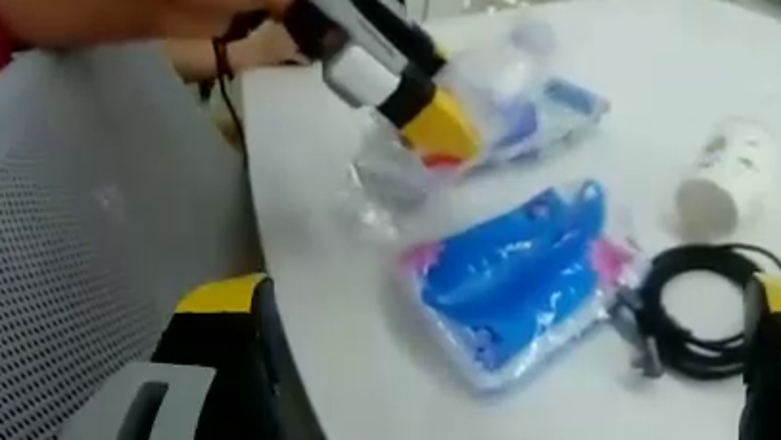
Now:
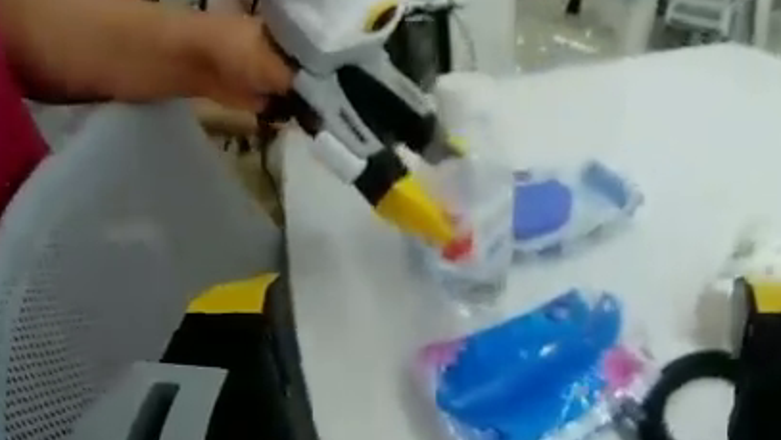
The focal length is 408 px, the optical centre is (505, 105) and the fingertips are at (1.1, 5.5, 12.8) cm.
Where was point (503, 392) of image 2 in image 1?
[492, 289]
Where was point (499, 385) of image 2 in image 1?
[487, 281]
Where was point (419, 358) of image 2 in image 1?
[399, 262]
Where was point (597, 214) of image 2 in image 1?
[565, 122]
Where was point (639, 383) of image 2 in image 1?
[630, 273]
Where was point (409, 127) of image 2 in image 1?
[402, 39]
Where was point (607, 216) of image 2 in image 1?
[575, 122]
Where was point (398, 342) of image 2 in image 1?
[374, 249]
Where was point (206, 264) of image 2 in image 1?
[169, 208]
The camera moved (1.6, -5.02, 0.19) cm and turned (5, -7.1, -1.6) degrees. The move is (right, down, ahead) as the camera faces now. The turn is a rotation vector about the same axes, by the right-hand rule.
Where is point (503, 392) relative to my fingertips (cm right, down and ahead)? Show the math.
Match in image 1: (492, 289)
Lens distortion: too large to triangulate
Depth by eye: about 19.5 cm
Right of the camera: about -0.1 cm
Down from the camera: about 16.7 cm
Offset = (right, down, depth) - fingertips = (-0.1, 16.7, 19.5) - (1.1, 5.5, 12.8) = (-1.2, 11.2, 6.7) cm
Between the fingers? no
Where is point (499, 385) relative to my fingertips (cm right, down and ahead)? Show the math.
Match in image 1: (487, 281)
Lens distortion: too large to triangulate
Depth by eye: about 19.8 cm
Right of the camera: about -0.3 cm
Down from the camera: about 16.4 cm
Offset = (right, down, depth) - fingertips = (-0.3, 16.4, 19.8) - (1.1, 5.5, 12.8) = (-1.4, 10.9, 7.0) cm
Between the fingers? no
